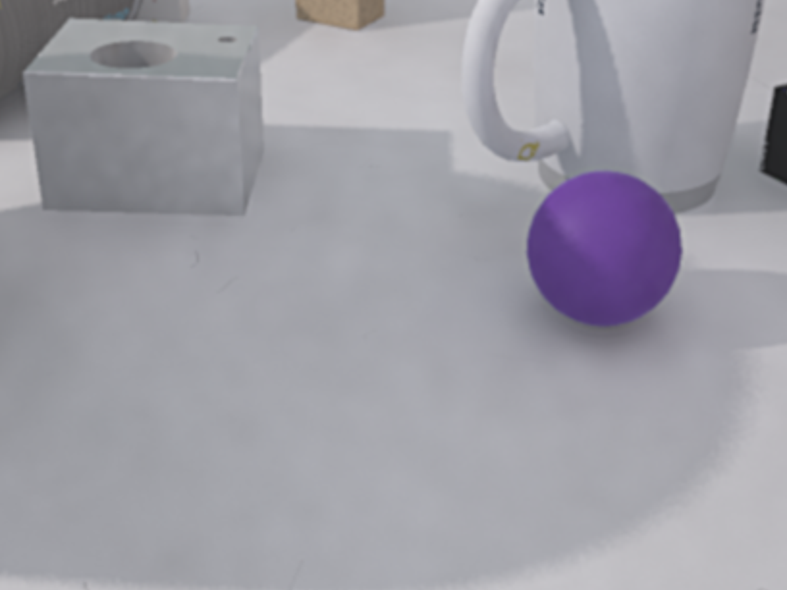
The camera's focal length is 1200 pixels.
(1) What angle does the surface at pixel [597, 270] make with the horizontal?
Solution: 79 degrees
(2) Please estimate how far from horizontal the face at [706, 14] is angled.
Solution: 89 degrees
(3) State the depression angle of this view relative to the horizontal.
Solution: 30 degrees
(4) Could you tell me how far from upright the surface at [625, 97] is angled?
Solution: 4 degrees
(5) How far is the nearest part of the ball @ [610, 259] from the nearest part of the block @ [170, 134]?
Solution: 10 cm
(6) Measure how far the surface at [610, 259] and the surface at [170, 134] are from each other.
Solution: 15 cm
